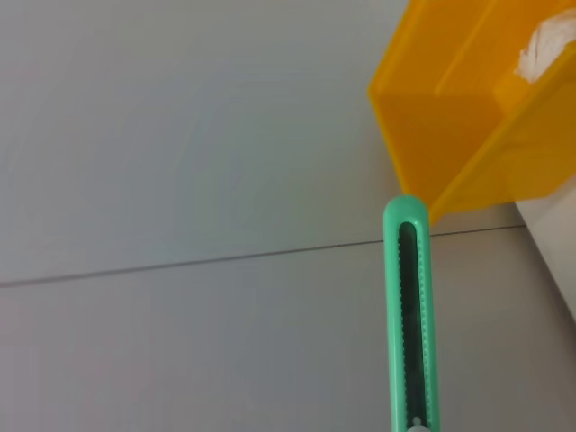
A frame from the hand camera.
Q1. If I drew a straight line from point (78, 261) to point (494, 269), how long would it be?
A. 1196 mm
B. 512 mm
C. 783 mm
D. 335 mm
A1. D.

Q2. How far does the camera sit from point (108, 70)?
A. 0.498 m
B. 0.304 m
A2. A.

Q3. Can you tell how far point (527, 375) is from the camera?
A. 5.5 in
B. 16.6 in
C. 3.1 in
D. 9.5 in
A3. B.

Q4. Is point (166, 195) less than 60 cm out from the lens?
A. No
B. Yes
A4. B.

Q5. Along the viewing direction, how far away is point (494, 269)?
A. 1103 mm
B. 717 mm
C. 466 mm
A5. C.

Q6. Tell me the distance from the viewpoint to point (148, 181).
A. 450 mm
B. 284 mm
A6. A.

